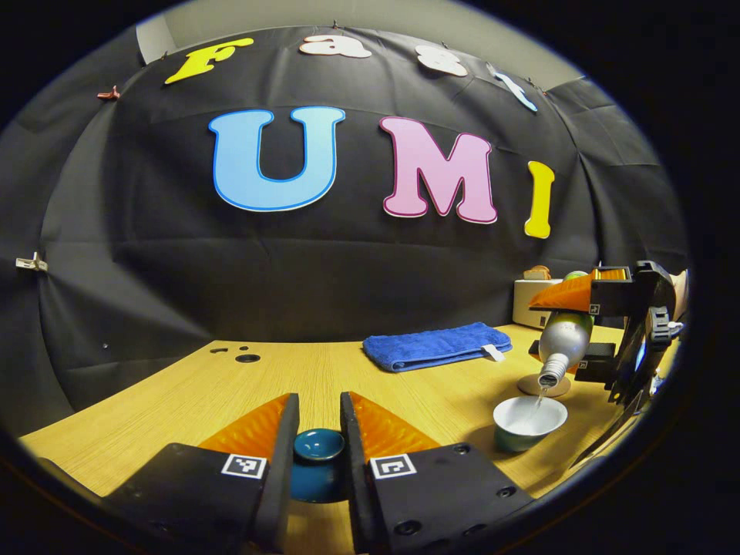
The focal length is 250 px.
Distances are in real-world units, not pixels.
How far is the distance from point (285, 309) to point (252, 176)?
36.8cm

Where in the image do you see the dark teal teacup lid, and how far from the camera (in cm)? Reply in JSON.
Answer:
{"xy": [318, 446], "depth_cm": 8.5}

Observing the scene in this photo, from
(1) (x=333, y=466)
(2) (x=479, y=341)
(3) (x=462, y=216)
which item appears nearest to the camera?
(1) (x=333, y=466)

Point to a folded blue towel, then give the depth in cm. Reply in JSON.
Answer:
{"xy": [432, 344], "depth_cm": 52.4}

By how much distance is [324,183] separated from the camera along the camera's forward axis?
20.28 inches

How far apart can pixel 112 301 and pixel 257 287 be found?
1.285ft

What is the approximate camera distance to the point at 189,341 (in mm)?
495

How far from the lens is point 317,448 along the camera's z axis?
0.274ft

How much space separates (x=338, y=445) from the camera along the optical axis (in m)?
0.09

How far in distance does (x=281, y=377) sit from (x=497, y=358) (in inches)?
16.99

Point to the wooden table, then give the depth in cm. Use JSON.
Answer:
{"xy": [213, 401], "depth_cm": 24.5}

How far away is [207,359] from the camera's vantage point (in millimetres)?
405

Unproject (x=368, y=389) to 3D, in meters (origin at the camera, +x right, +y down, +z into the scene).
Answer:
(0.004, 0.200, 0.355)

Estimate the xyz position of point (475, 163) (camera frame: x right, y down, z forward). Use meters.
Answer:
(0.324, -0.367, 0.605)

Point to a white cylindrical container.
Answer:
(566, 338)

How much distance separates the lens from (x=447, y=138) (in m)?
0.57

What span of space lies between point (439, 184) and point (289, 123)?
41.3 centimetres

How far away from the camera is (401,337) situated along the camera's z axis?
600 mm

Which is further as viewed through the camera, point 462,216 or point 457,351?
point 462,216

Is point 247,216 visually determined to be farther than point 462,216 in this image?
No

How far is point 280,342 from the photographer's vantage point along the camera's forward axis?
590 millimetres
